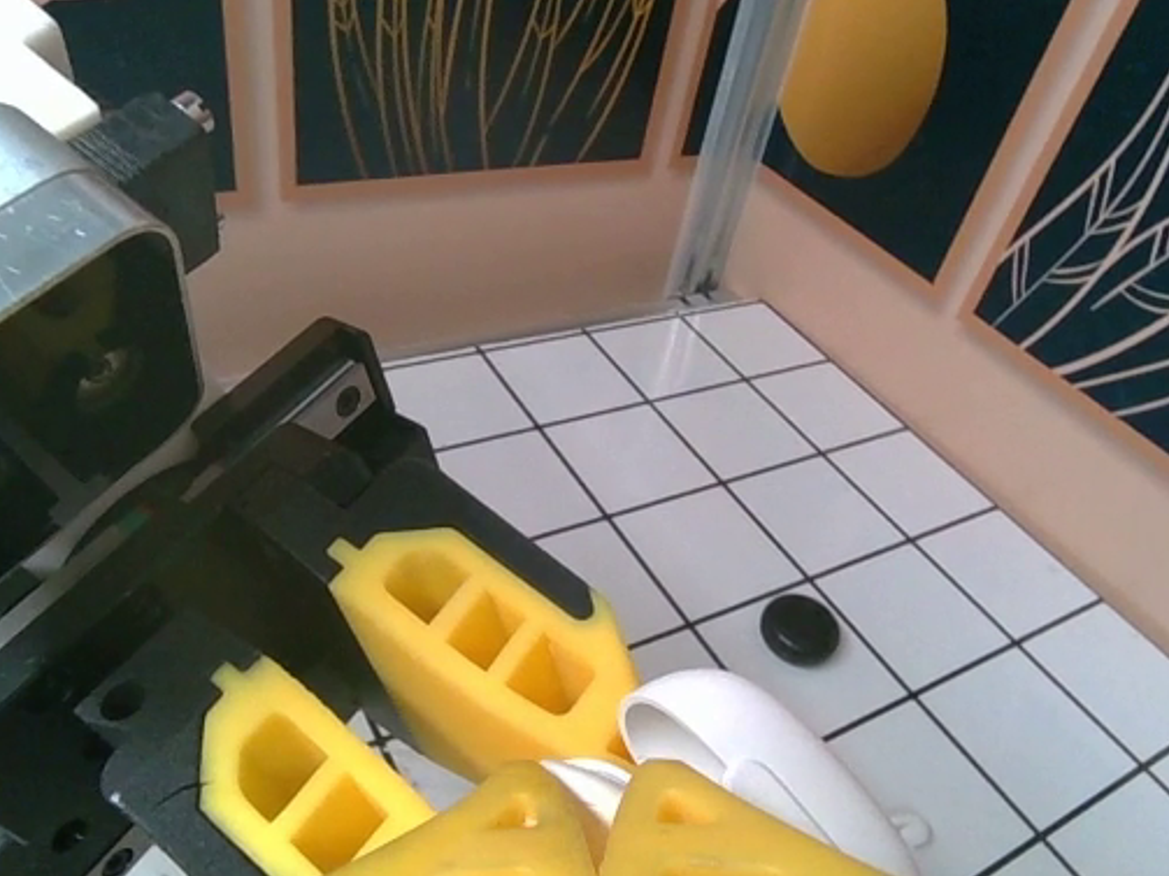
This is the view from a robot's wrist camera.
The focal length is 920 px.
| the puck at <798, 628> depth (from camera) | 55.9cm |
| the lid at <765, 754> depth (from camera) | 10.5cm |
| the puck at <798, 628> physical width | 4.9cm |
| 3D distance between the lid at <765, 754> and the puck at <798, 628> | 47.1cm |
